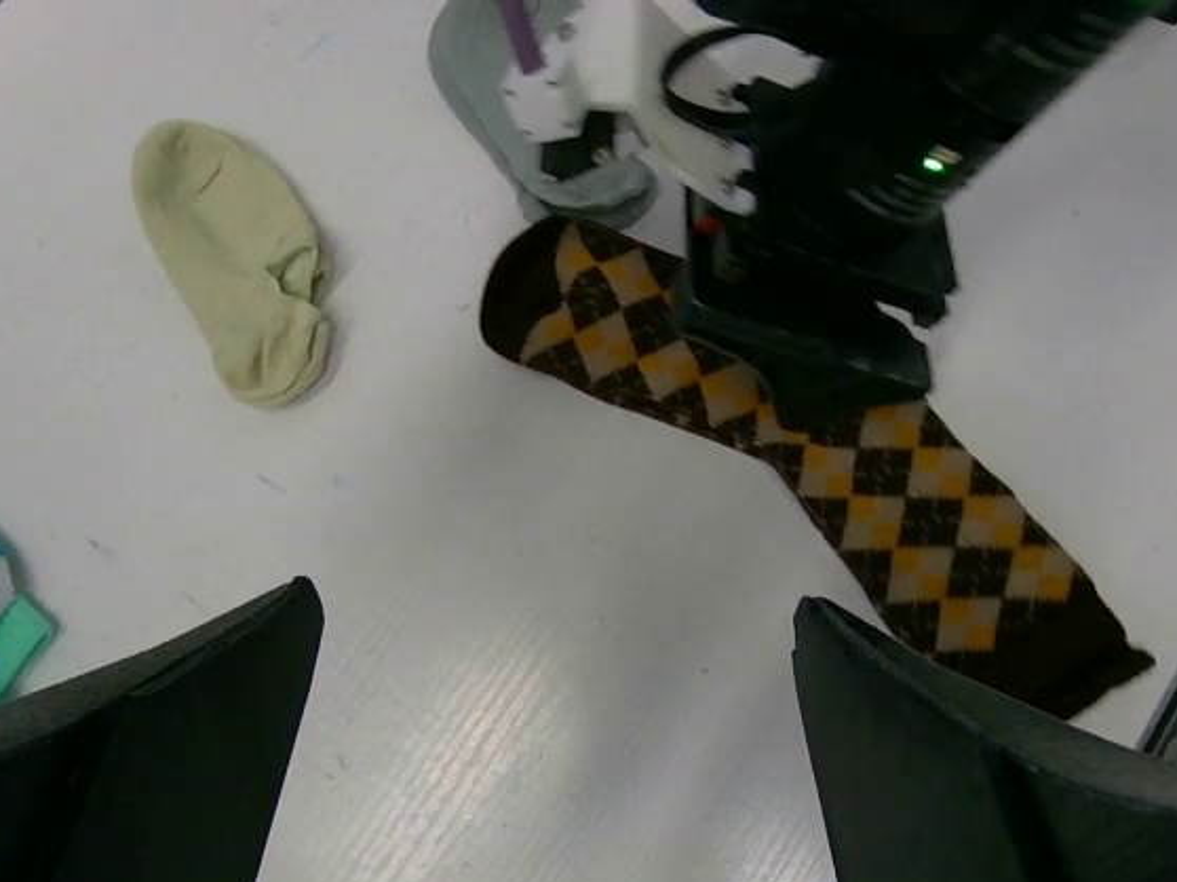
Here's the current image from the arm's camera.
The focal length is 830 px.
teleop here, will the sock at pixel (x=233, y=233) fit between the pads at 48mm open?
no
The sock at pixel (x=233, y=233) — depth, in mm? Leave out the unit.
412
